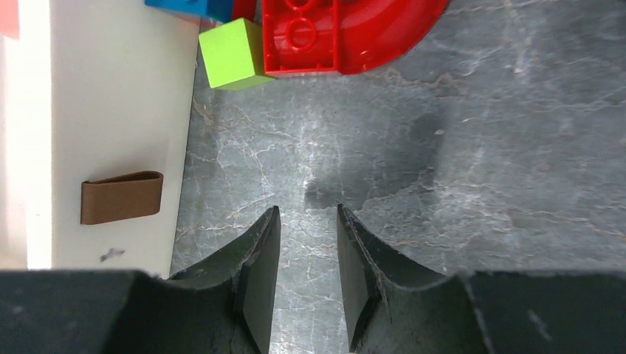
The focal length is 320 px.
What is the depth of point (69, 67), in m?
0.12
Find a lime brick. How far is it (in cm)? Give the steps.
Pixel: (231, 43)
Edges: (204, 63), (262, 48)
Span in pixels = sqrt((262 - 204)^2 + (63 - 48)^2) = 60 px
Real span: about 2.8 cm
Distance from the camera = focal length * real span / span in pixels = 320 * 2.8 / 60 = 14.9 cm
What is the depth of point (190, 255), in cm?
20.6
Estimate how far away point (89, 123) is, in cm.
12.9
